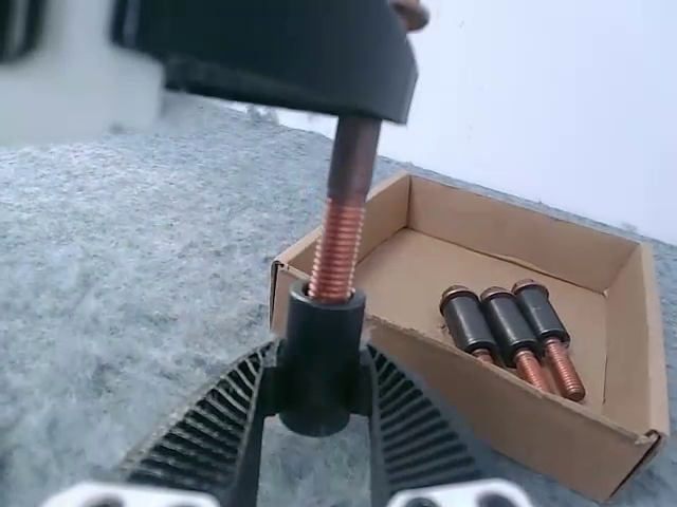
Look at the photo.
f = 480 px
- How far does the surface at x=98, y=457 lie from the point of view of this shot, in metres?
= 0.191
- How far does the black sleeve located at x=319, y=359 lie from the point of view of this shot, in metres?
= 0.117
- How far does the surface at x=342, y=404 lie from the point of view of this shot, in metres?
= 0.123
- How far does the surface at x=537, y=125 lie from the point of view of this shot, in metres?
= 0.507
